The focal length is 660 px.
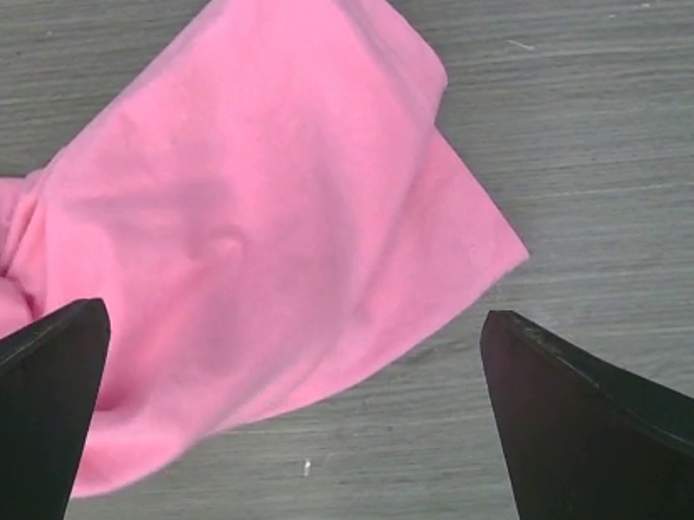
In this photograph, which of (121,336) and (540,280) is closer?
(121,336)

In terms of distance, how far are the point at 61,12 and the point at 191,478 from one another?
0.233 metres

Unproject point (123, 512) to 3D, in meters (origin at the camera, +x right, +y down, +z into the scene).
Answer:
(-0.111, 0.125, 0.321)

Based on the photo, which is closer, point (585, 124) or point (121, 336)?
point (121, 336)

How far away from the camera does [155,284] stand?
0.272 meters

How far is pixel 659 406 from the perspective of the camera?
9.1 centimetres

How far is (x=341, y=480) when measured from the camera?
32.4 cm

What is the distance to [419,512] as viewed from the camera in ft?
1.071

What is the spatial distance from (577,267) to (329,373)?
0.127 m

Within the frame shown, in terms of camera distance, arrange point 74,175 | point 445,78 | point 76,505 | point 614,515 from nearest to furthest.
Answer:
1. point 614,515
2. point 74,175
3. point 445,78
4. point 76,505

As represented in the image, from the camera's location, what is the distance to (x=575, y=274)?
1.044ft

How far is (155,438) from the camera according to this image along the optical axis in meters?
0.258

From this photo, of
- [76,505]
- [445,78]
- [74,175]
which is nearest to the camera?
[74,175]

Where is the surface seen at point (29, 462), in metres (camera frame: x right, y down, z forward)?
(-0.053, 0.034, 0.106)

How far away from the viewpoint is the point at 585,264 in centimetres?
31.8

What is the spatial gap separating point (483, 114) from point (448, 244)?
6.2cm

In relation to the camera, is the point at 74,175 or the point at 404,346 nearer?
the point at 74,175

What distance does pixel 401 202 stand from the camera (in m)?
0.289

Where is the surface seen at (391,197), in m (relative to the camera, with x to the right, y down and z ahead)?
(0.019, -0.027, 0.287)

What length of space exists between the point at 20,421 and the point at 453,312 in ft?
0.767

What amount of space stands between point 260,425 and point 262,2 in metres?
0.196

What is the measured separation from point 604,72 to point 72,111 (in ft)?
0.821

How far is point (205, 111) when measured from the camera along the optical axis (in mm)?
270
